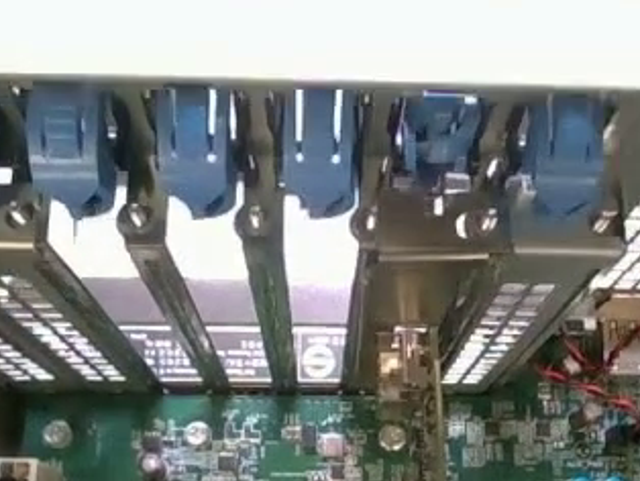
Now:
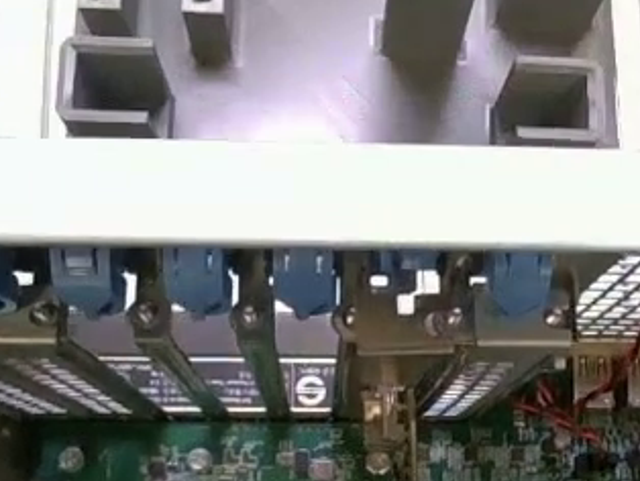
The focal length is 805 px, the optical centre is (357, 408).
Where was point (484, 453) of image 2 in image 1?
[506, 428]
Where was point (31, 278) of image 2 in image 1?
[9, 175]
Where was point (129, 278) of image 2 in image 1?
[120, 174]
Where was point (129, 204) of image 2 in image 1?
[117, 32]
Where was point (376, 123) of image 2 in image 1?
hidden
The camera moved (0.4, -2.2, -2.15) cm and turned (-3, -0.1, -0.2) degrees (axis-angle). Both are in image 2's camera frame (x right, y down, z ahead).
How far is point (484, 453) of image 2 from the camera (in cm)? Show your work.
In image 1: (506, 428)
Lens distortion: small
Corrected for the turn = (506, 428) rotated by (3, 0.1, 0.2) degrees = (507, 386)
Disparity in y = 386 - 453 = -67 px
Pixels from centre = 386 - 408 = -22 px
Depth = (focal length * move down - pixels from centre * move ahead) / disparity = (805 * (-2.2) - (-22) * (-2.15)) / (-67) = (-1771 - 47.3) / (-67) = -1818.3 / (-67) = 27.1 cm
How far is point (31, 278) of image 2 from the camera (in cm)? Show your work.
In image 1: (9, 175)
Lens distortion: small
Corrected for the turn = (9, 175) rotated by (3, 0.1, 0.2) degrees = (6, 128)
Disparity in y = 128 - 278 = -150 px
Pixels from centre = 128 - 408 = -280 px
Depth = (focal length * move down - pixels from centre * move ahead) / disparity = (805 * (-2.2) - (-280) * (-2.15)) / (-150) = (-1771 - 602) / (-150) = -2373 / (-150) = 15.8 cm
